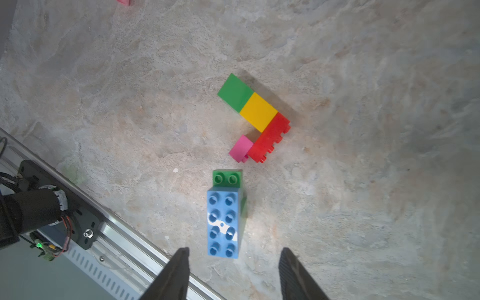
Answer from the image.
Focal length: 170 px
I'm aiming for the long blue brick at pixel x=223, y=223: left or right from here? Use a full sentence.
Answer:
For alignment with the long blue brick at pixel x=223, y=223, the direction of travel is left.
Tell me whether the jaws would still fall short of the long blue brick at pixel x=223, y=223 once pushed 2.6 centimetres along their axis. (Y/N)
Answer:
Y
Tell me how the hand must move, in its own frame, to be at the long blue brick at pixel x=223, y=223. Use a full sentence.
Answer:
The fingertips will meet the long blue brick at pixel x=223, y=223 after a gripper-frame move of 1.1 centimetres to the left, 4.0 centimetres down and 5.8 centimetres forward.
